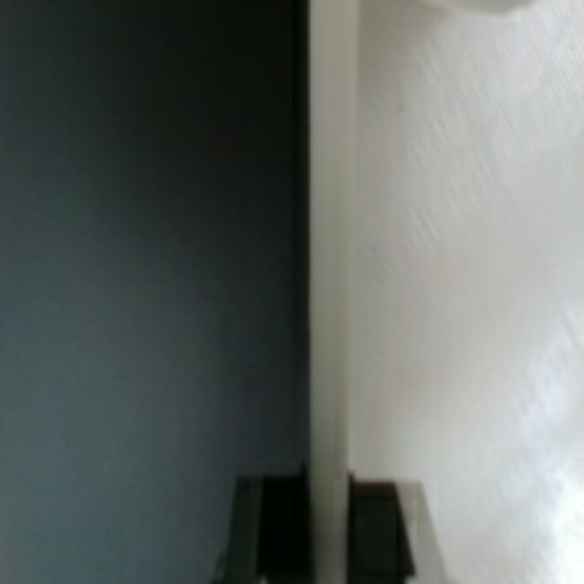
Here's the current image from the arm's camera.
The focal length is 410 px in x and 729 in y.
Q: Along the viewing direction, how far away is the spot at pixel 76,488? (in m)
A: around 0.114 metres
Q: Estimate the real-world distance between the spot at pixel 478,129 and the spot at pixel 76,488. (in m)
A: around 0.118 metres
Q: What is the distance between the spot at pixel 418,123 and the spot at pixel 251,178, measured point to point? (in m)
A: around 0.042 metres
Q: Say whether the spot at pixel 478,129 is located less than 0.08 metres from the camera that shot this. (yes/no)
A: no
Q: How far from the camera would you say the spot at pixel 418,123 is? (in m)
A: around 0.102 metres
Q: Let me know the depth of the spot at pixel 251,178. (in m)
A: around 0.095 metres
